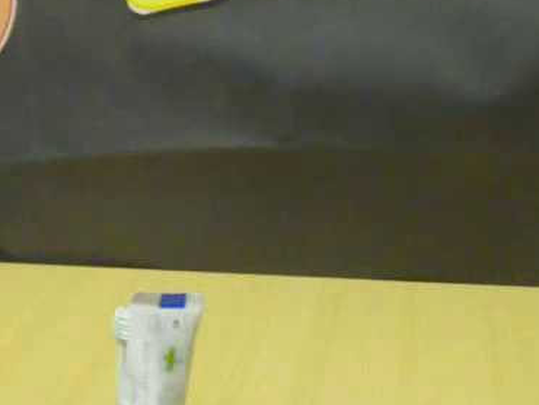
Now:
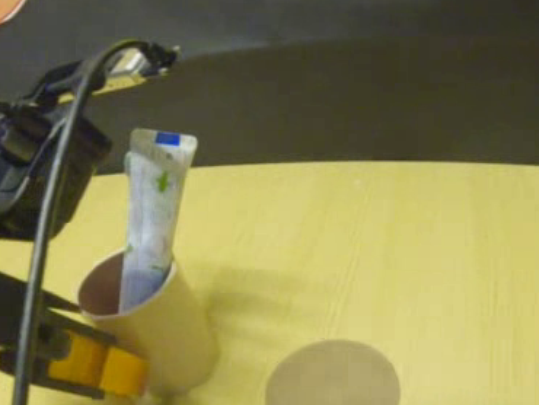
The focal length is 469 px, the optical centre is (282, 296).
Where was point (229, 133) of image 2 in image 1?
[222, 238]
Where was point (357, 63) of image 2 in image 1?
[376, 171]
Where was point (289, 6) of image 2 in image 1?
[306, 97]
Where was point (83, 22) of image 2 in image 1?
[62, 87]
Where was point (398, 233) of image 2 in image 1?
[412, 374]
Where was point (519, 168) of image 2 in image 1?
[532, 288]
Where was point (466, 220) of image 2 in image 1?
[484, 357]
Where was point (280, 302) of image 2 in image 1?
out of view
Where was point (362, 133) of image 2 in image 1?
[369, 246]
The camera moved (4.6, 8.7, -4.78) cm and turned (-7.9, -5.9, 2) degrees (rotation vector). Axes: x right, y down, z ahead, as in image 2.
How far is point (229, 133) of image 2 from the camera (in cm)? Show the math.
In image 1: (222, 238)
Lens distortion: too large to triangulate
Depth by eye ≈ 56.5 cm
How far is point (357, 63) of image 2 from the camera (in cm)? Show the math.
In image 1: (376, 171)
Lens distortion: too large to triangulate
Depth by eye ≈ 43.8 cm
